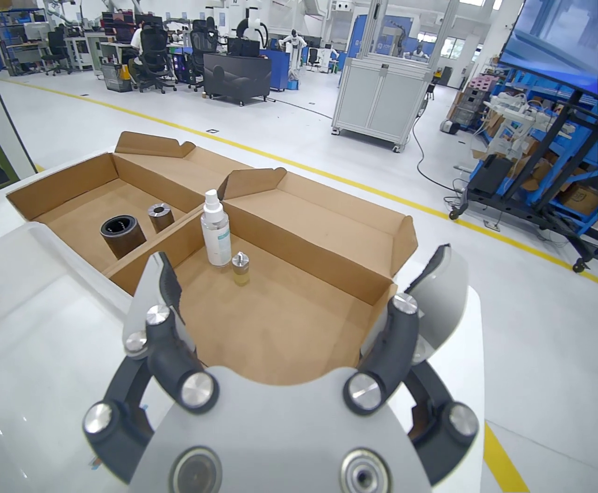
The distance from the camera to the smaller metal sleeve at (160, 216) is 0.388 m.
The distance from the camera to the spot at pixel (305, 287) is 0.373 m.
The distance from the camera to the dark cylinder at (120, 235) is 0.319 m.
